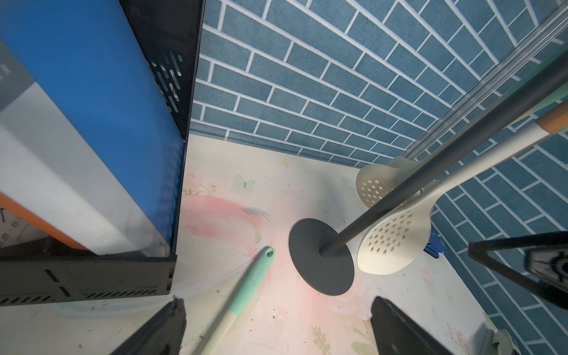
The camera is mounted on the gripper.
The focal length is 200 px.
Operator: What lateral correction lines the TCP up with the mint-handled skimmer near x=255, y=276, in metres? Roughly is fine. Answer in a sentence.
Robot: To line the gripper up with the mint-handled skimmer near x=255, y=276, it needs to move 0.03 meters to the left.
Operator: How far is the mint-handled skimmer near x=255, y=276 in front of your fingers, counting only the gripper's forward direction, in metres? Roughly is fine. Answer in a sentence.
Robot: For the fingertips to be even with the mint-handled skimmer near x=255, y=276, the arm must advance 0.14 meters.
